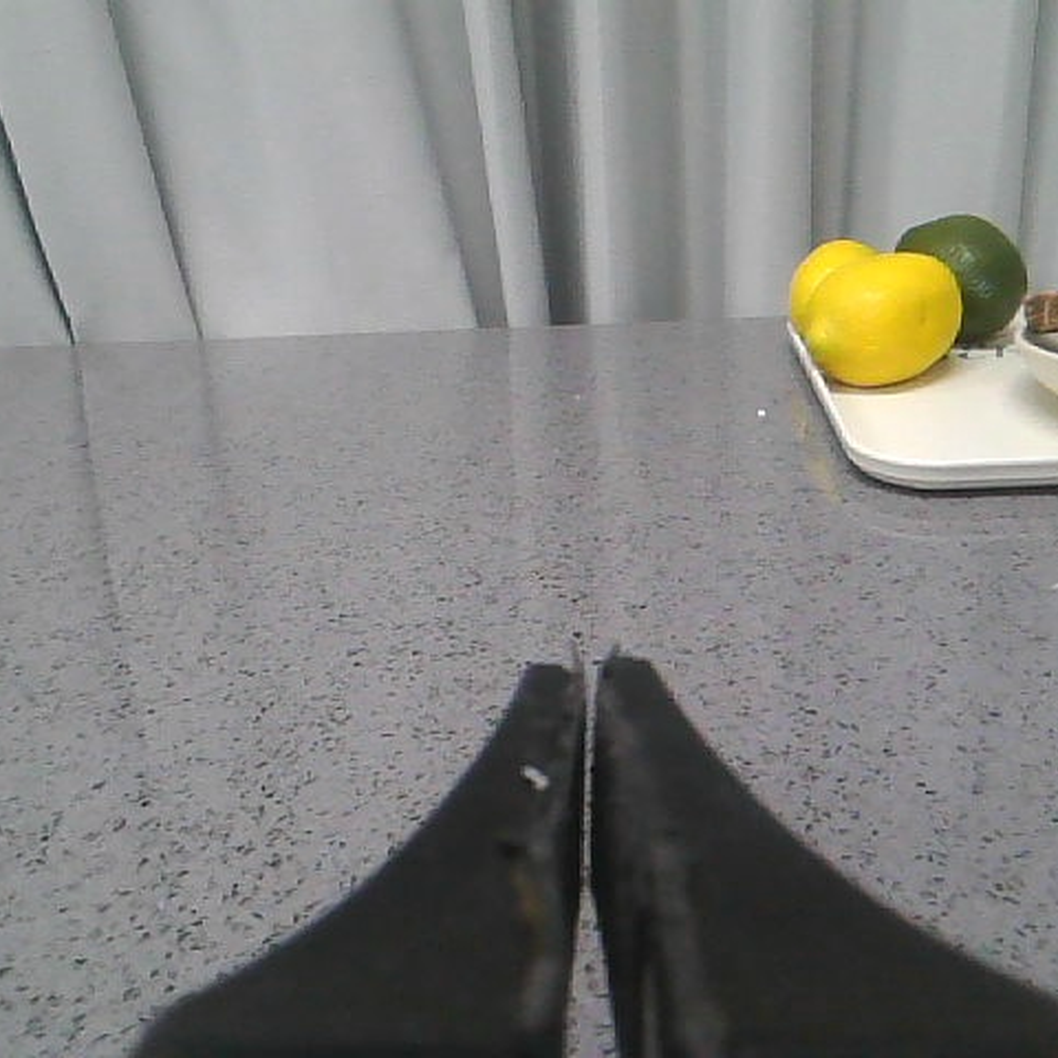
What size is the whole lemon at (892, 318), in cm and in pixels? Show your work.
Real size ≈ 7.1 cm
Endpoints: (810, 318), (959, 318)
Apparent size = 959 - 810 = 149 px
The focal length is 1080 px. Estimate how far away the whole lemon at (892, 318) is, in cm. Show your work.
Depth = focal length * real size / apparent size = 1080 * 7.1 / 149 = 51.5 cm
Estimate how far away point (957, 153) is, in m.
0.663
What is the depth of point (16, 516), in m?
0.455
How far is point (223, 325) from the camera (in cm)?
74.3
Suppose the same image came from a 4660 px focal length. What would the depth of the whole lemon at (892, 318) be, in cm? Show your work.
Depth = focal length * real size / apparent size = 4660 * 7.1 / 149 = 222.1 cm
